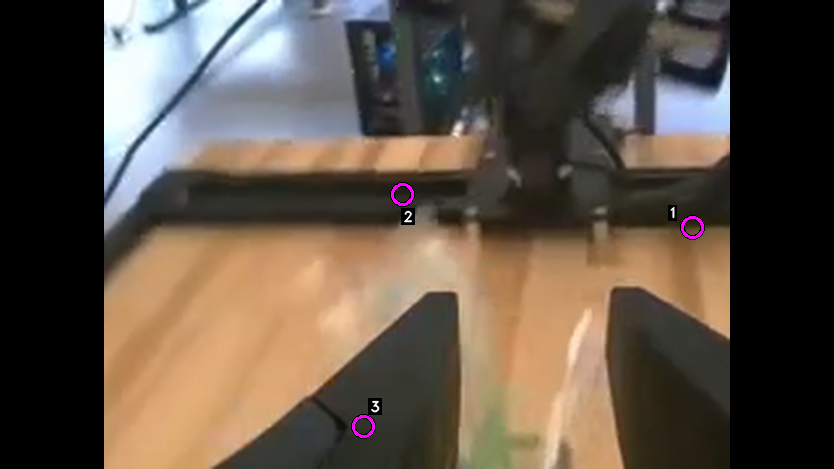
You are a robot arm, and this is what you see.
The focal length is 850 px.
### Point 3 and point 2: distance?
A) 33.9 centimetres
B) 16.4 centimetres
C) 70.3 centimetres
C)

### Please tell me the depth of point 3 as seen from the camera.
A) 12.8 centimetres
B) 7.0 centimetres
B)

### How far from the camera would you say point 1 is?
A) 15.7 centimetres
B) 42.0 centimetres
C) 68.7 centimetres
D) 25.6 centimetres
C)

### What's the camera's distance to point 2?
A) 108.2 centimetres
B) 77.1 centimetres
B)

